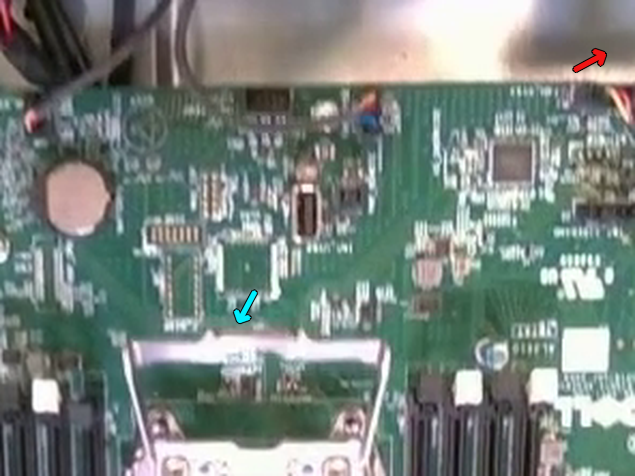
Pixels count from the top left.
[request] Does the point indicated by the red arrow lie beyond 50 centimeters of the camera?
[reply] No.
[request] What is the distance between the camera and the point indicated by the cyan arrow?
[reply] Approximately 24.0 centimeters.
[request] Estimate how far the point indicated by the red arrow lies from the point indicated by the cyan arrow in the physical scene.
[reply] Approximately 12.9 centimeters.
